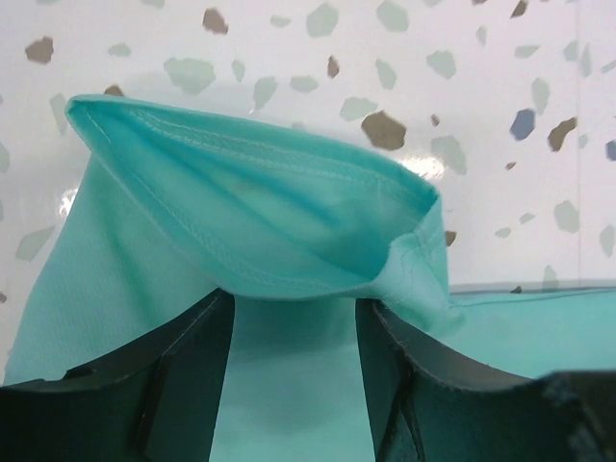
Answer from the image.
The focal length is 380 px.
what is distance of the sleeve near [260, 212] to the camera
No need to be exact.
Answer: 16 centimetres
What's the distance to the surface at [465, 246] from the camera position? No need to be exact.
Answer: 18 centimetres
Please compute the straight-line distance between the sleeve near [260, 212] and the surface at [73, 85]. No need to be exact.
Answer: 9 centimetres
